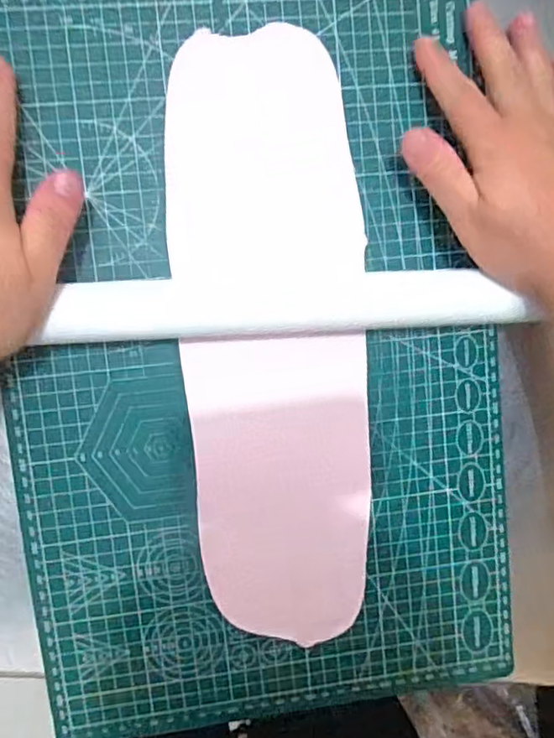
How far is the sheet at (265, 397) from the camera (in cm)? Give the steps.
Edge pixels: (261, 28), (285, 641)
True size ~ 37.0 cm
Size in the image = sqrt((285 - 261)**2 + (641 - 28)**2) = 613 px
Focal length ~ 580 px
Distance = focal length * true size / size in the image = 580 * 37.0 / 613 = 35.0 cm
